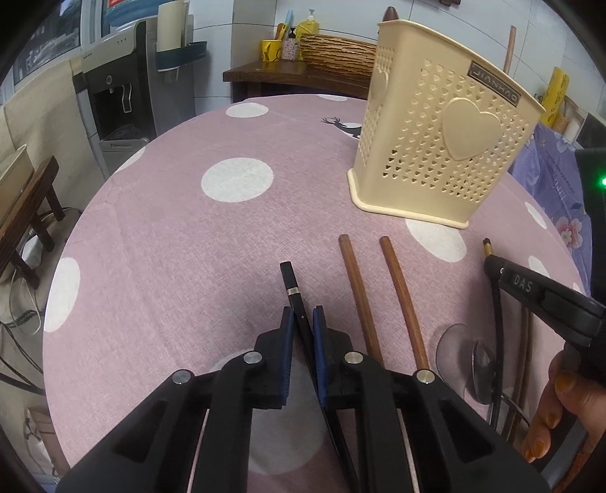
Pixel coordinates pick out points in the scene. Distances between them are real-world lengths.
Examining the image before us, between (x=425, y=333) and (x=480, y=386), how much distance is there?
0.057 meters

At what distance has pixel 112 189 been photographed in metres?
0.179

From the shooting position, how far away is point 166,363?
0.102 meters

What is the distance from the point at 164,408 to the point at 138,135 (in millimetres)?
844

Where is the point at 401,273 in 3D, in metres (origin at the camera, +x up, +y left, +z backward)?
(-0.013, -0.067, -0.150)

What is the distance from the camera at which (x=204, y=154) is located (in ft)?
0.726

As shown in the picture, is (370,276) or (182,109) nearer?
(370,276)

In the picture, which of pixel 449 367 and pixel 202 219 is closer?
pixel 449 367

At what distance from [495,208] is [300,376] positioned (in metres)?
0.327

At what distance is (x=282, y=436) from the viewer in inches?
3.51

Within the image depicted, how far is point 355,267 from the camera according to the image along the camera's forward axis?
0.150 m

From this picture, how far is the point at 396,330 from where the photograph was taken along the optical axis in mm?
130

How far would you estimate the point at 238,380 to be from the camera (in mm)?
60

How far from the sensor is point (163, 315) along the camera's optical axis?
0.388 feet

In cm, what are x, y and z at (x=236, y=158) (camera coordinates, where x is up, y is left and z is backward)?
(10.0, 6.9, -21.9)

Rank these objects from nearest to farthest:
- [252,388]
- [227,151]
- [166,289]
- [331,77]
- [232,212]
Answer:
[252,388]
[166,289]
[232,212]
[227,151]
[331,77]

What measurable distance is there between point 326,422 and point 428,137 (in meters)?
0.184

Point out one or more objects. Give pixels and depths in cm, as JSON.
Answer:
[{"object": "pink dotted tablecloth", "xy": [159, 247], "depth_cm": 14.6}]
